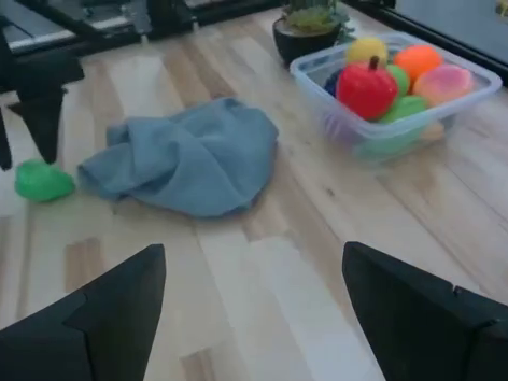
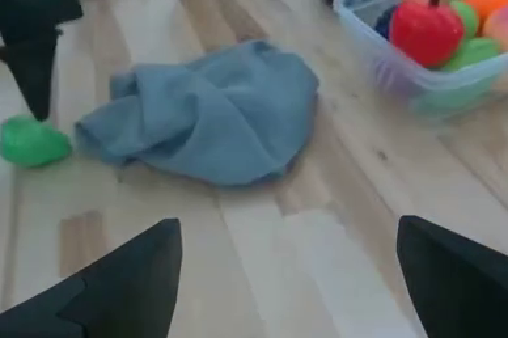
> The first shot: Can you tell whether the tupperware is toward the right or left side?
Right.
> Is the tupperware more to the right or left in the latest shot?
Right.
